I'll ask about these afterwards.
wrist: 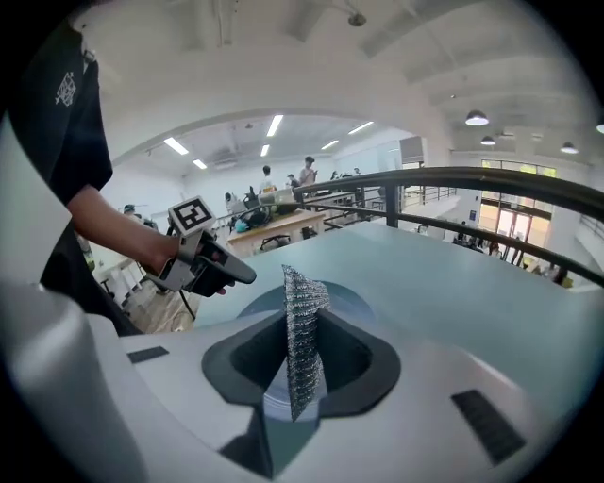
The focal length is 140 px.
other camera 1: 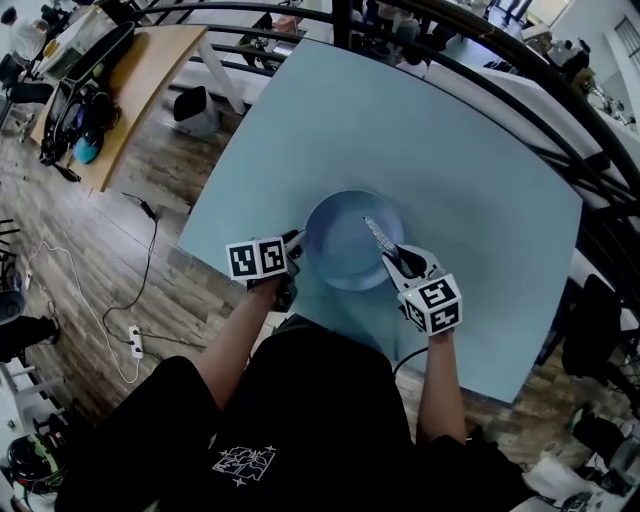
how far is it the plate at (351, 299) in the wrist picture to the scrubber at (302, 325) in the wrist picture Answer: 0.20 m
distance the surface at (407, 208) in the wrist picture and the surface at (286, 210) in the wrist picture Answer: 3.62 m
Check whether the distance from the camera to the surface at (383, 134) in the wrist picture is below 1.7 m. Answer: no
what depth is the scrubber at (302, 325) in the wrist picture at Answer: 0.09 m
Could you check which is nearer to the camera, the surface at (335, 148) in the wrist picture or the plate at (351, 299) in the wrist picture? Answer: the plate at (351, 299) in the wrist picture
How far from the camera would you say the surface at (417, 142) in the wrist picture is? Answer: 3.43 m
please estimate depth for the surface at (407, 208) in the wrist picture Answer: 3.39 m
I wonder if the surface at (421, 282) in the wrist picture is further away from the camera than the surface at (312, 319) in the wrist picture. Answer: yes
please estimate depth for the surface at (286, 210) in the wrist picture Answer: 1.57 m
